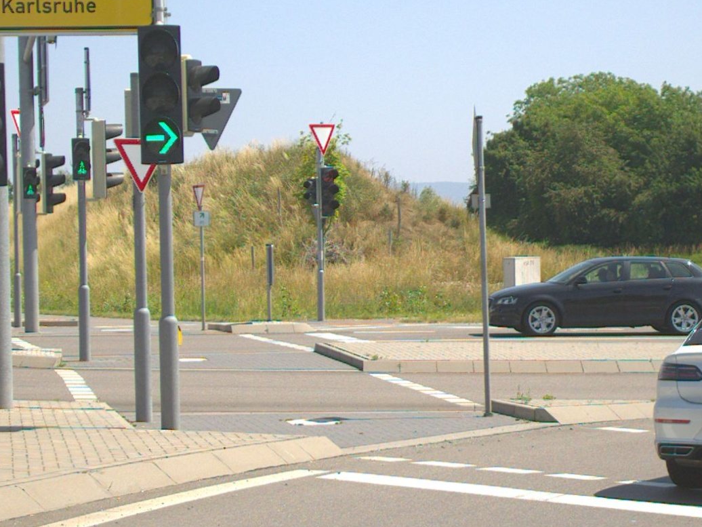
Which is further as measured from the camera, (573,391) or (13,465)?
(573,391)

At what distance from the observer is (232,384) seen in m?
28.2

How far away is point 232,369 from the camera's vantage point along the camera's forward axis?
103 ft

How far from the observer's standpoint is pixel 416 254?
6669 centimetres

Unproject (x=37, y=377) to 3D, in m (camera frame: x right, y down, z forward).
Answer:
(-3.88, 1.40, 28.70)

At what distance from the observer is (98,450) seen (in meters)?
16.7

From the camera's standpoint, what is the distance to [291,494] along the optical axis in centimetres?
1541

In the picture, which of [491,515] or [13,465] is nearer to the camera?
[491,515]

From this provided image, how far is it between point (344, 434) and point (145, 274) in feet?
183

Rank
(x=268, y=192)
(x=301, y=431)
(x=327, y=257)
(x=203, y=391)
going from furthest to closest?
(x=268, y=192), (x=327, y=257), (x=203, y=391), (x=301, y=431)

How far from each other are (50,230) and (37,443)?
27.1m

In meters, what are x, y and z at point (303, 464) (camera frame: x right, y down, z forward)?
(-0.36, 1.52, 17.71)

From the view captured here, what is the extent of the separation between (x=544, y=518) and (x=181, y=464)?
302cm

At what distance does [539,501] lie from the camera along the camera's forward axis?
15.3 metres

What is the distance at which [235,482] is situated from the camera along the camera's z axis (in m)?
16.2

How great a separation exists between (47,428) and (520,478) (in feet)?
13.7

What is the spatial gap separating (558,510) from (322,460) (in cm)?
363

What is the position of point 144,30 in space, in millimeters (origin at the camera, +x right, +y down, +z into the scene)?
(-1914, -2145, 21582)

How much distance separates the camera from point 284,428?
21679 mm

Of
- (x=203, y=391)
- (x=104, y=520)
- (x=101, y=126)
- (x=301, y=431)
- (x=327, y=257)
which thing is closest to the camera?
(x=104, y=520)

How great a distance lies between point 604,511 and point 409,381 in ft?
47.1

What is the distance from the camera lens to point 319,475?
55.2 feet

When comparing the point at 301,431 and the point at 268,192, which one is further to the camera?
the point at 268,192
